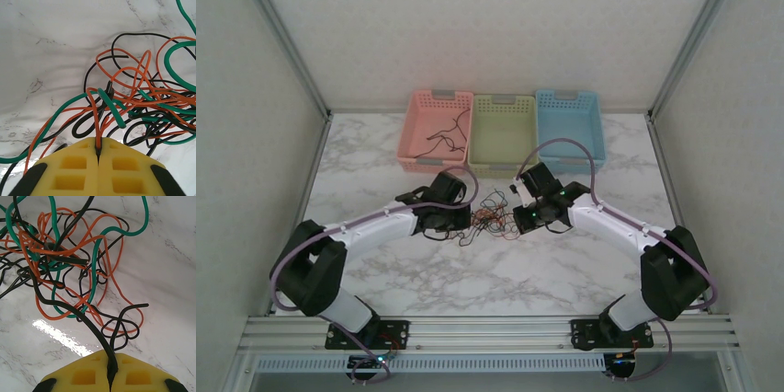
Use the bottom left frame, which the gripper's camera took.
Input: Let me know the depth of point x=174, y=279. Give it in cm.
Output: The camera is 16.2 centimetres from point x=174, y=279.
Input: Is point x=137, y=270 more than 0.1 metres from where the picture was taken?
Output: Yes.
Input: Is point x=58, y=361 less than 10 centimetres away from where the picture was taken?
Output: No.
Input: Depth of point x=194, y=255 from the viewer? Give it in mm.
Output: Roughly 156 millimetres from the viewpoint.
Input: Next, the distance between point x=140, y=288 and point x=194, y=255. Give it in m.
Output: Best guess: 0.060 metres.
